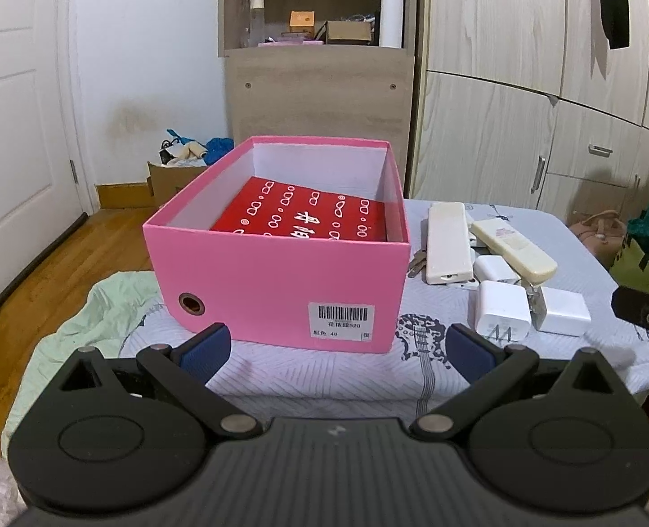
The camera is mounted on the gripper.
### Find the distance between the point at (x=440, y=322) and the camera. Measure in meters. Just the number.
0.308

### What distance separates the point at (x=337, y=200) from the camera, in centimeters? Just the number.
46.3

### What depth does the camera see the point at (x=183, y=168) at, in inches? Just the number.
38.1

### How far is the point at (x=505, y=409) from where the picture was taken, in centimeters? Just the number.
5.9

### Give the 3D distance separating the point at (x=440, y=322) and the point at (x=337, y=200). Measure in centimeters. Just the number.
23.2

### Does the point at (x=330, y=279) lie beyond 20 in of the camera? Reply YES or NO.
NO.

